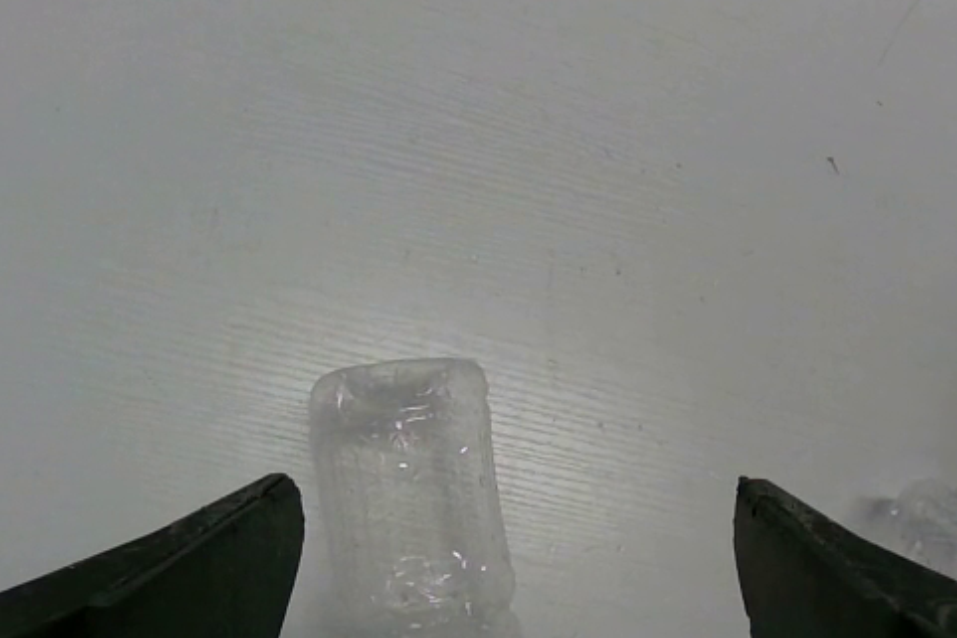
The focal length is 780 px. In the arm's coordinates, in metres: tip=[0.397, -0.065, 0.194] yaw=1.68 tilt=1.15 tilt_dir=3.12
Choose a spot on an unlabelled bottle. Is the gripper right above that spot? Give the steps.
Unlabelled bottle: pixel (418, 559)
Where the gripper would land: (405, 550)
Gap right in the image ≈ 0.006 m
Gap up in the image ≈ -0.004 m
Image right, in the arm's axes = (cos(yaw), sin(yaw)) = (cos(1.68), sin(1.68)) = (-0.109, 0.994)
Image up, in the arm's axes = (-sin(yaw), cos(yaw)) = (-0.994, -0.109)
Move = gap right × image right + gap up × image up = 0.006 × (-0.109, 0.994) + (-0.004) × (-0.994, -0.109) = (0.003, 0.006) m
New position = tip + move = (0.397, -0.065) + (0.003, 0.006) = (0.400, -0.059) m
Distance to move = √(0.003² + 0.006²) = 0.007 m
Lined up (within 0.02 m)? 0.007 < 0.02, so yes
